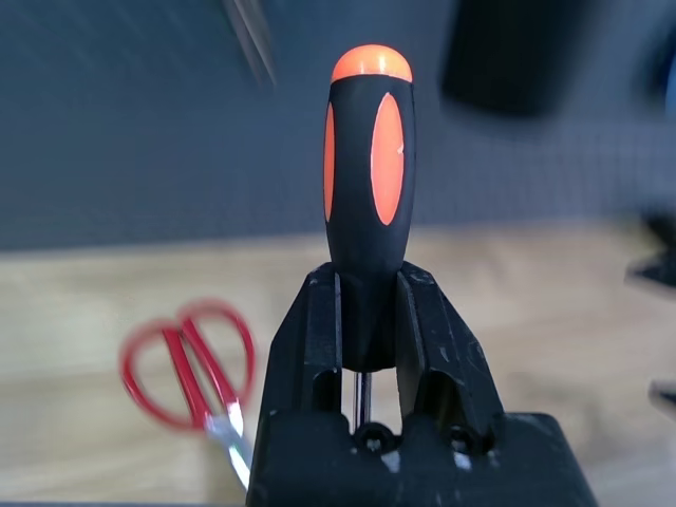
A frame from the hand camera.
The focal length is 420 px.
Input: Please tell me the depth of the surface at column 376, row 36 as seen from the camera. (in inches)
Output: 9.9
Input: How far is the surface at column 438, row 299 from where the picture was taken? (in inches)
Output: 4.2
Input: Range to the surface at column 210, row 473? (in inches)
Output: 9.8
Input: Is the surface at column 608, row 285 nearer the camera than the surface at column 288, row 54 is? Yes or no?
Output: no
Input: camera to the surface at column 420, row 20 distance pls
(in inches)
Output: 9.8
